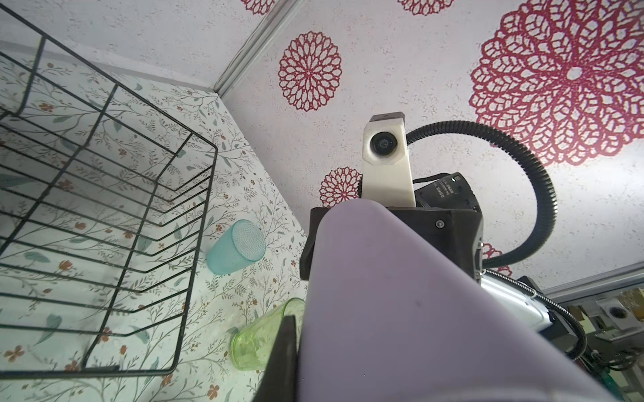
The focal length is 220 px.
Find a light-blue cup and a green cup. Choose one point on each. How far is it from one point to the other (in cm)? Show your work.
Light-blue cup: at (238, 249), depth ≈ 37.4 cm
Green cup: at (251, 344), depth ≈ 34.9 cm
Difference in the image plane ≈ 13.6 cm
Depth difference = 37.4 - 34.9 = 2.5 cm
Distance = √(difference in the image plane² + depth difference²) = √(13.6² + 2.5²) = 13.8 cm
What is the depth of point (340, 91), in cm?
67.2
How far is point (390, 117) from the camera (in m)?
0.191
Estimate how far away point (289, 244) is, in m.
0.658
